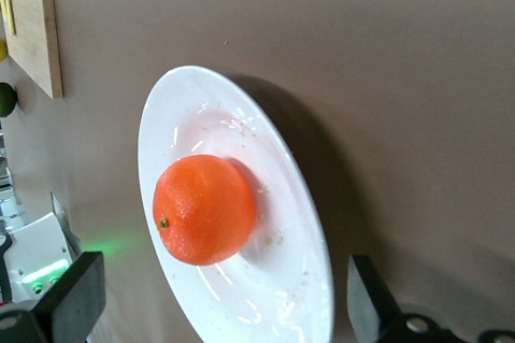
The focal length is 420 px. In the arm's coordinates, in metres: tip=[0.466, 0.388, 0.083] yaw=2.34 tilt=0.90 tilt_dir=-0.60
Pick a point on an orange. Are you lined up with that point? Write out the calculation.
Orange: pixel (203, 204)
Spot straight below the gripper: (368, 195)
Error right in the image ≈ -0.086 m
Error up in the image ≈ -0.023 m
Image right, in the arm's axes = (cos(yaw), sin(yaw)) = (cos(2.34), sin(2.34)) = (-0.696, 0.718)
Image up, in the arm's axes = (-sin(yaw), cos(yaw)) = (-0.718, -0.696)
Move = error right * image right + error up * image up = -0.086 * (-0.696, 0.718) + (-0.023) * (-0.718, -0.696) = (0.076, -0.046) m
New position = tip + move = (0.466, 0.388) + (0.076, -0.046) = (0.542, 0.342) m
Length of the move = sqrt(0.076^2 + (-0.046)^2) = 0.089 m
Lined up (within 0.02 m)? 0.089 >= 0.02, so no
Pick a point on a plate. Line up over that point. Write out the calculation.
Plate: pixel (258, 306)
Spot straight below the gripper: (368, 195)
Error right in the image ≈ -0.078 m
Error up in the image ≈ -0.115 m
Image right, in the arm's axes = (cos(yaw), sin(yaw)) = (cos(2.34), sin(2.34)) = (-0.696, 0.718)
Image up, in the arm's axes = (-sin(yaw), cos(yaw)) = (-0.718, -0.696)
Move = error right * image right + error up * image up = -0.078 * (-0.696, 0.718) + (-0.115) * (-0.718, -0.696) = (0.137, 0.024) m
New position = tip + move = (0.466, 0.388) + (0.137, 0.024) = (0.603, 0.412) m
Length of the move = sqrt(0.137^2 + 0.024^2) = 0.139 m
Lined up to begin with (within 0.02 m)? 0.139 >= 0.02, so no
